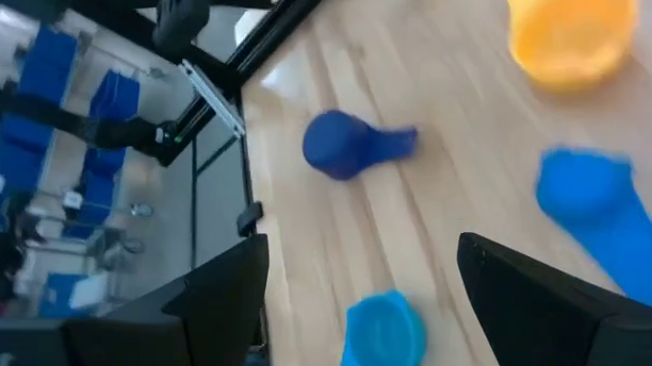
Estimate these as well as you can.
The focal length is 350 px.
What depth would a depth sensor at the camera report for the light blue cup at pixel (x=588, y=192)?
(1) 0.12 m
(2) 0.07 m
(3) 0.21 m
(4) 0.38 m

(3) 0.21 m

Would you say point (x=623, y=180) is behind point (x=110, y=160), depth-wise, from the camera's view?
(1) Yes
(2) No

(2) No

Camera distance of point (x=15, y=49)?
(1) 5.34 m
(2) 17.19 m
(3) 2.97 m
(4) 9.58 m

(3) 2.97 m

The light blue cup at pixel (x=588, y=192) from point (x=15, y=49), distance?
(1) 7.88 m
(2) 4.12 m

(2) 4.12 m

How far back from the lens is point (x=197, y=256)?
(1) 3.34 m
(2) 1.47 m
(3) 0.97 m
(4) 2.22 m

(4) 2.22 m

At what distance from the camera does point (x=115, y=68) appear?
(1) 3.32 m
(2) 13.52 m
(3) 6.70 m
(4) 27.28 m

(1) 3.32 m

Camera distance of point (x=385, y=114)?
(1) 0.20 m
(2) 0.38 m

(2) 0.38 m

Judge whether point (x=364, y=211) lies more than 0.22 m away from the camera.
(1) No
(2) Yes

(2) Yes

